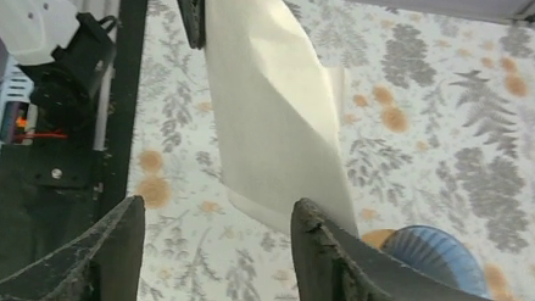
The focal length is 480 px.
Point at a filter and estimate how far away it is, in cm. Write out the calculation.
Pixel: (433, 251)
Endpoints: (395, 232), (484, 279)
Size in pixels = √((484 - 395)² + (279 - 232)²) = 101 px
Real size ≈ 7.9 cm
Distance = focal length × real size / size in pixels = 480 × 7.9 / 101 = 37.5 cm
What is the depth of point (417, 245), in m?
0.400
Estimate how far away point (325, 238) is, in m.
0.108
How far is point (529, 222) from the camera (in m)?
0.638
